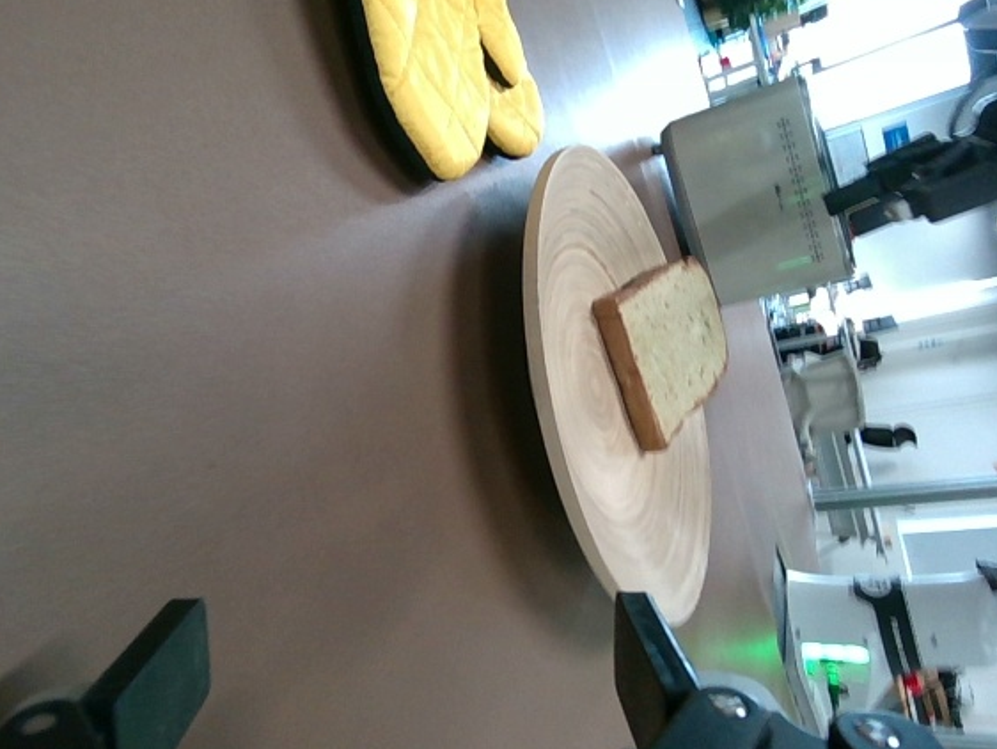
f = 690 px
**Question:** Robot, how far forward along the gripper's axis is the bread from your fingertips?
**Answer:** 33.8 cm

**Question:** Please give the horizontal and the vertical move that line up the jaws with the bread.
**Answer:** right: 15.5 cm, up: 5.1 cm

